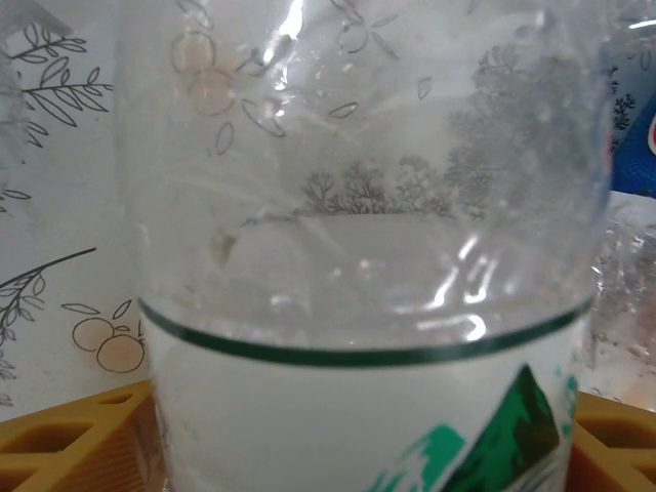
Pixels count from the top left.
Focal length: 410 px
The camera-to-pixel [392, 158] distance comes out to 9.3 centimetres.
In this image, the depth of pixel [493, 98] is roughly 9.4 centimetres.
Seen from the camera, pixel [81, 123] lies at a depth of 7.7 centimetres.
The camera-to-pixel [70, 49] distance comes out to 7.3 centimetres.
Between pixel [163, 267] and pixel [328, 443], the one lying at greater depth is pixel [163, 267].
